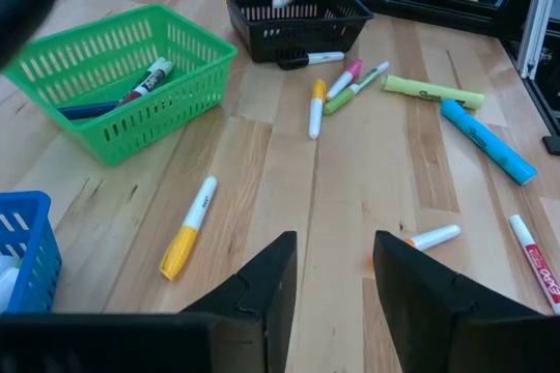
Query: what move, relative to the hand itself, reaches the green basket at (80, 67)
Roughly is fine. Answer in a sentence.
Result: To land the fingertips on the green basket, translate the gripper 21 cm left, 6 cm up and 22 cm forward.
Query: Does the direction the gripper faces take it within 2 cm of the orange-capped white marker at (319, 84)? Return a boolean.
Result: False
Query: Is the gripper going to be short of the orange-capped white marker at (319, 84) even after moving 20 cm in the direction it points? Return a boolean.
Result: True
